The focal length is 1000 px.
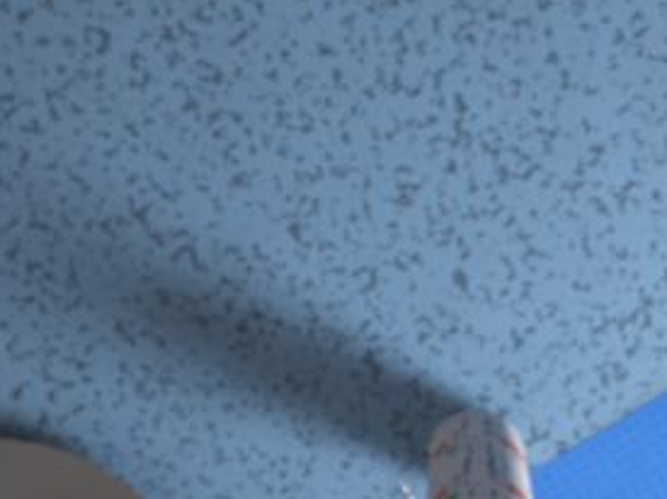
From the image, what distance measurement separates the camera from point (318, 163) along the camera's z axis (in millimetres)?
613

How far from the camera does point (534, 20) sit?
1.894 ft

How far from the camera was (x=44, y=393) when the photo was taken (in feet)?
2.204

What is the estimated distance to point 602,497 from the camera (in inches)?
25.44

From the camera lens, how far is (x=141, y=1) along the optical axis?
60.0 centimetres

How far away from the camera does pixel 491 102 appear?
1.942 ft
